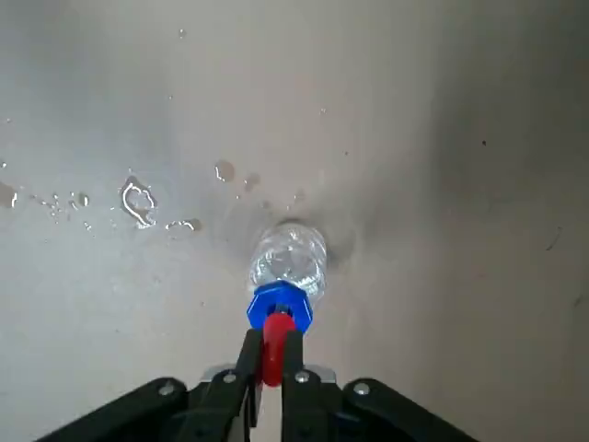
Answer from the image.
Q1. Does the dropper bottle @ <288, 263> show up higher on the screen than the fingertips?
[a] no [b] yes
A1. b

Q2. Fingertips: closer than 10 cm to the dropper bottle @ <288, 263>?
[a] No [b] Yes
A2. b

